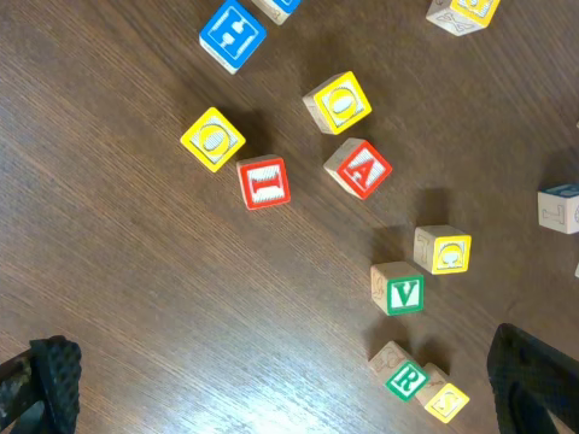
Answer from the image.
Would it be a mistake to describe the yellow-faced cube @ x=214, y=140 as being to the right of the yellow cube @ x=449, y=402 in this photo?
yes

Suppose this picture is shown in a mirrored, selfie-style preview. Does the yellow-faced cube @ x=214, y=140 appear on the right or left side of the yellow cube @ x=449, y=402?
right

